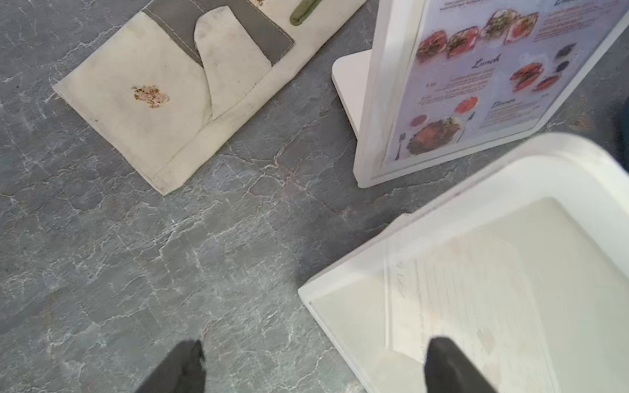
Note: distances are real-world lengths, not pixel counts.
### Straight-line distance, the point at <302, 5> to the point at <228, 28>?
That's roughly 2.7 inches.

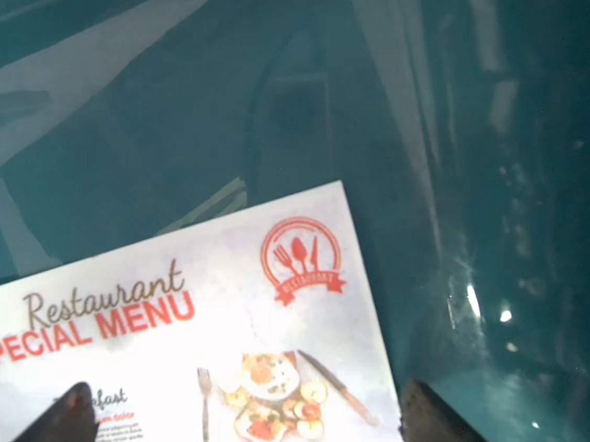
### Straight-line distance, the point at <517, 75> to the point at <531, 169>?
That's roughly 0.9 inches.

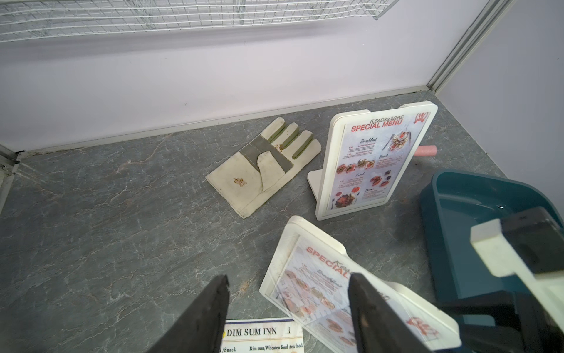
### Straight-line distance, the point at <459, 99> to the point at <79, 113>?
That's roughly 41.0 inches.

